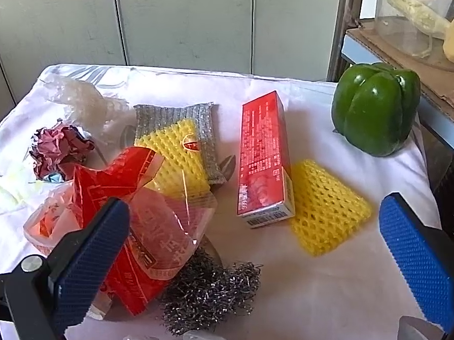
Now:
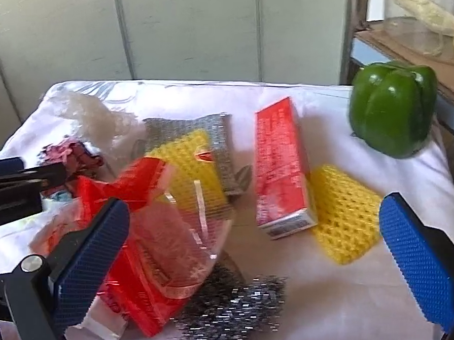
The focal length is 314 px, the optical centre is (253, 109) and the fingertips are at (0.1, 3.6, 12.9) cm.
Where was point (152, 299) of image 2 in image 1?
[137, 280]
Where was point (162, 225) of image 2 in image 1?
[149, 210]
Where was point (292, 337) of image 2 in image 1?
[264, 321]
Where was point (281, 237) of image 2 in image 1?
[259, 226]
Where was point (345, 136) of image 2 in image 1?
[327, 131]
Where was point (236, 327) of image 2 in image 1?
[213, 308]
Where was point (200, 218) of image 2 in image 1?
[183, 205]
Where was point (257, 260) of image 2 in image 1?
[235, 247]
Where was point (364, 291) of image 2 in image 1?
[335, 282]
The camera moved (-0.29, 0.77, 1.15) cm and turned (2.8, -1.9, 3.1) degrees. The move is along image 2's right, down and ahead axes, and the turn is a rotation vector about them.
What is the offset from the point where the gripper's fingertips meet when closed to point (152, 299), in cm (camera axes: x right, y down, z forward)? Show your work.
In image 1: (137, 280)
Lens distortion: too large to triangulate
Estimated depth: about 13.3 cm
Right of the camera: about -5.2 cm
Down from the camera: about 9.8 cm
From the fingertips = (right, down, depth) - fingertips = (-5.2, 9.8, 13.3) - (0.1, 3.6, 12.9) = (-5.3, 6.2, 0.4) cm
Is that point where the fingertips would close? no
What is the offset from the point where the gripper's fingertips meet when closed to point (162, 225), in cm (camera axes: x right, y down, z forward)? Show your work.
In image 1: (149, 210)
Lens distortion: too large to triangulate
Estimated depth: about 16.1 cm
Right of the camera: about -5.1 cm
Down from the camera: about 6.5 cm
From the fingertips = (right, down, depth) - fingertips = (-5.1, 6.5, 16.1) - (0.1, 3.6, 12.9) = (-5.2, 2.9, 3.2) cm
Is that point where the fingertips would close? no
